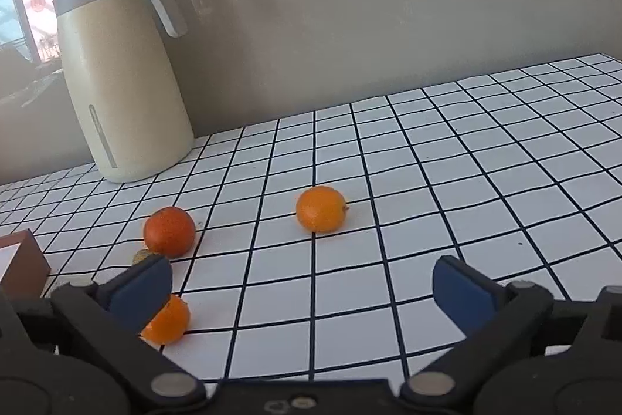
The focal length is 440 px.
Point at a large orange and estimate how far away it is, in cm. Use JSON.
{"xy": [169, 323], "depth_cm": 23.5}
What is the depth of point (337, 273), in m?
0.273
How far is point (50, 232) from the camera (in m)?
0.426
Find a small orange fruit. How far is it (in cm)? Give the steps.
Position in the image: (319, 209)
Opposite edges: (296, 209), (346, 209)
Size in pixels = 346 − 296 = 50 px
Real size ≈ 3.6 cm
Depth = focal length × real size ÷ size in pixels = 440 × 3.6 ÷ 50 = 31.7 cm
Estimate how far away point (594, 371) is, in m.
0.052
